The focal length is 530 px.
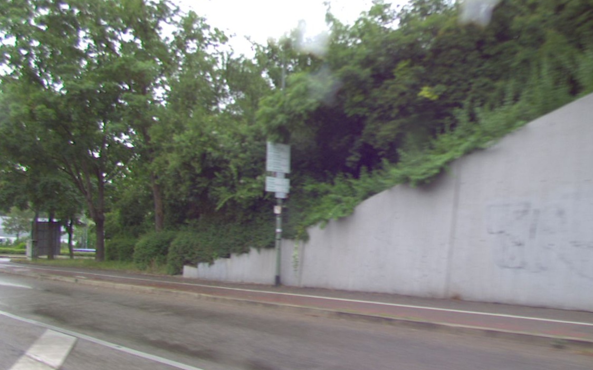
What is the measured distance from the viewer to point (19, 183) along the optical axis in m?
36.0

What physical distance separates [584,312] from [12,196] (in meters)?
33.1

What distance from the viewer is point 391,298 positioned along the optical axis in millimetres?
12069

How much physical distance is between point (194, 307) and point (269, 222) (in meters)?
4.06

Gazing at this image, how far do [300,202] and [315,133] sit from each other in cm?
380

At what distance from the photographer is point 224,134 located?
17234mm

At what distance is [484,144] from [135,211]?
1014 inches

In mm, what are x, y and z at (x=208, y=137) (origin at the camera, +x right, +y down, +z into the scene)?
(-2674, -1418, 17126)

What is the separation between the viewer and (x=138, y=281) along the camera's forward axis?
2058 cm

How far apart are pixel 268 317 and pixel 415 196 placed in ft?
14.2

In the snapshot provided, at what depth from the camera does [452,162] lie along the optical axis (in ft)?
36.7

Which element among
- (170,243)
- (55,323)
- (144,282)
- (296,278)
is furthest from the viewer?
(170,243)

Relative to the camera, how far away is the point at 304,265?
14714mm

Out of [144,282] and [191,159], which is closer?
[191,159]

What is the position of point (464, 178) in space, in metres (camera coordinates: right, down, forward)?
(3.62, -0.14, 11.04)

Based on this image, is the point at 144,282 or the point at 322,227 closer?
the point at 322,227

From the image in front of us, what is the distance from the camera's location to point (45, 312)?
40.7ft

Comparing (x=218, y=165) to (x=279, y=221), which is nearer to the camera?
(x=279, y=221)

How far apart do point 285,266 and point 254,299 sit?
2.64 metres

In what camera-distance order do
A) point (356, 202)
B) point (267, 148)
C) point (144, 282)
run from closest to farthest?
point (356, 202) → point (267, 148) → point (144, 282)

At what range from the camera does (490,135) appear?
1133 centimetres

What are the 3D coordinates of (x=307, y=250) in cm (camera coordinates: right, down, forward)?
(34, 178, 1475)

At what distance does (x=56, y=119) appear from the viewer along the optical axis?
82.3ft
